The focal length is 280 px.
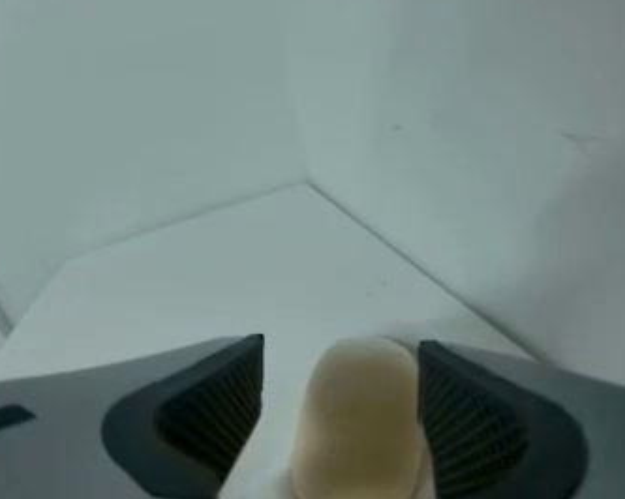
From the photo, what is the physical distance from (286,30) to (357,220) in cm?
37.1

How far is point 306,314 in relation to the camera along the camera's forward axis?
0.969 feet

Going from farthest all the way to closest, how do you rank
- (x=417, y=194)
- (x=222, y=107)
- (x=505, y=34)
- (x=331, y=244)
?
(x=222, y=107)
(x=331, y=244)
(x=417, y=194)
(x=505, y=34)

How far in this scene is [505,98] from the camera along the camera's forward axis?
134mm

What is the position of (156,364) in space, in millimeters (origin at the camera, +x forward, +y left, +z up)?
(68, 39, -30)

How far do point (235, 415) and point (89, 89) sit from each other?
26.74 inches

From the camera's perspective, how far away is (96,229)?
1.876 ft

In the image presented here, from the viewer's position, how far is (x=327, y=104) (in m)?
0.385

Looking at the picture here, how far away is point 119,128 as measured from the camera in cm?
50.3

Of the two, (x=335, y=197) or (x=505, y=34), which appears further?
(x=335, y=197)

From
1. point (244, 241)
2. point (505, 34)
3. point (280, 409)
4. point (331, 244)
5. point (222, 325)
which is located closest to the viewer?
point (505, 34)

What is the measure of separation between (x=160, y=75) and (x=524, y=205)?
0.648m

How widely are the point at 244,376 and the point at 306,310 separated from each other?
21.6 cm

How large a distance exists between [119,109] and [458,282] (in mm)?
669

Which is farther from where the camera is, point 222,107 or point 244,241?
point 222,107

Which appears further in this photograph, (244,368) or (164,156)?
(164,156)

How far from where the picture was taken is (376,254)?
0.353m

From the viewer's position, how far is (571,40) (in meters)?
0.082

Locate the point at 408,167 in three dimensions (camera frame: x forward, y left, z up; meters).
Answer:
(0.262, -0.095, 0.079)

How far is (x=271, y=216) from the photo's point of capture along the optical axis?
20.27 inches

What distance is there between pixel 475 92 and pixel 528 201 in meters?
0.081

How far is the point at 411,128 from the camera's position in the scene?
0.233 metres

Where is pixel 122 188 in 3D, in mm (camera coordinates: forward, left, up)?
(557, 416, 119)
